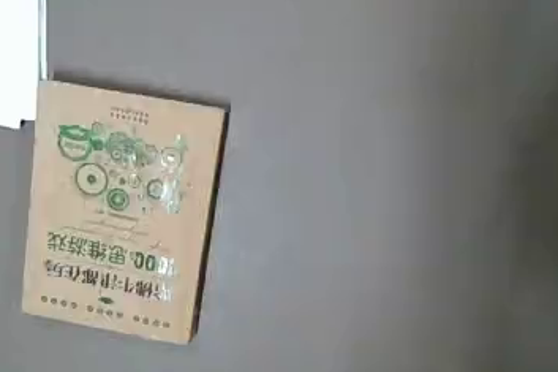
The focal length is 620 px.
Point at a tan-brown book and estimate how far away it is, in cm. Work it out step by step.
Location: (125, 163)
Edge pixels: (100, 327), (133, 95)
Span in the image = √((133 - 100)² + (327 - 95)²) = 234 px
Physical span ≈ 22.9 cm
Distance from the camera = focal length · physical span / span in the image = 620 · 22.9 / 234 = 60.7 cm
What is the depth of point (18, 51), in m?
0.56
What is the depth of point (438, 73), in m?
0.54
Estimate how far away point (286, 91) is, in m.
0.55
